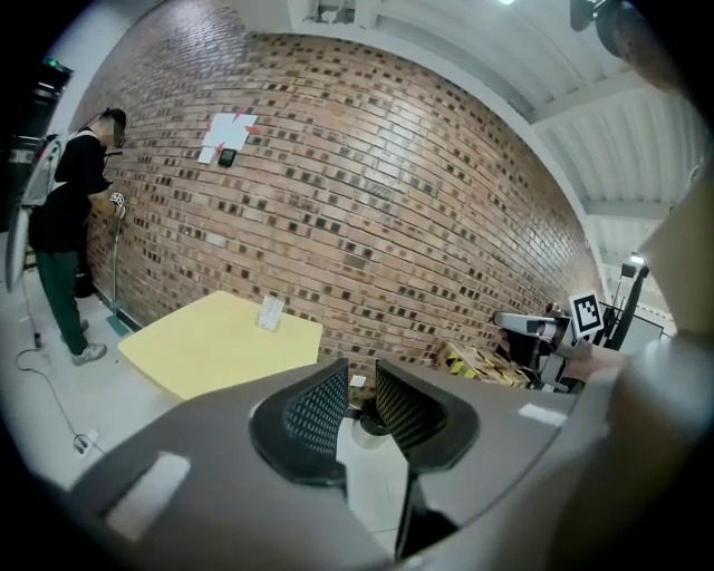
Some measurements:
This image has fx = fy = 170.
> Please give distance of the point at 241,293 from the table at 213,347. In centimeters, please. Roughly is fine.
43
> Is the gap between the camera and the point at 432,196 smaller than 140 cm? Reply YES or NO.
YES
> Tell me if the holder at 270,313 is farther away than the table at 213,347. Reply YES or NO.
YES
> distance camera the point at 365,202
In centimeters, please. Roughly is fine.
77
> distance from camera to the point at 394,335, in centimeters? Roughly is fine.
96
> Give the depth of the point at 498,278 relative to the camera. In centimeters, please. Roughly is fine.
97
